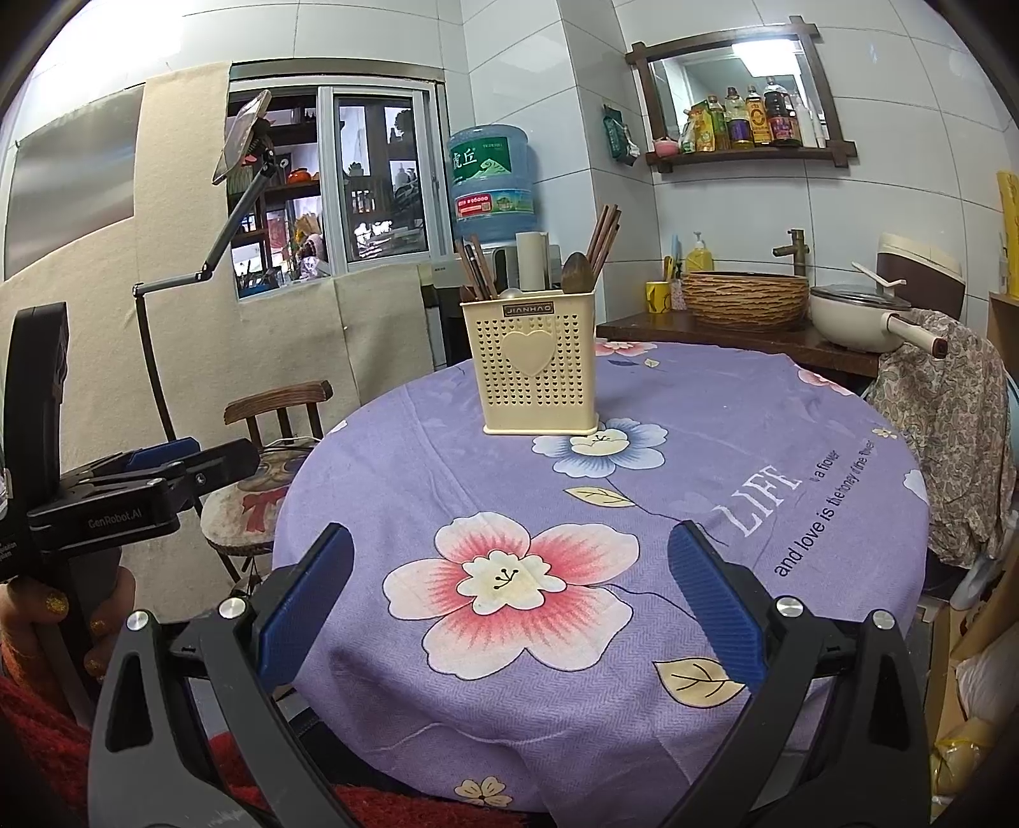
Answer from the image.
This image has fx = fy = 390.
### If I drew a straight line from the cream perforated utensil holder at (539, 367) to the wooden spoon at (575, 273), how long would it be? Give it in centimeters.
Roughly 10.9 centimeters.

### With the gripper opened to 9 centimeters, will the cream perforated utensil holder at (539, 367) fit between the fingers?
No

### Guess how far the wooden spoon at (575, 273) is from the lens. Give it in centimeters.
39.7 centimeters, roughly.

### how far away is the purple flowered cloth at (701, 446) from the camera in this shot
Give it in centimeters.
Estimated at 36.1 centimeters.

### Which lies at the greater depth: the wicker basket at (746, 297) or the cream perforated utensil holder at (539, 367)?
The wicker basket.

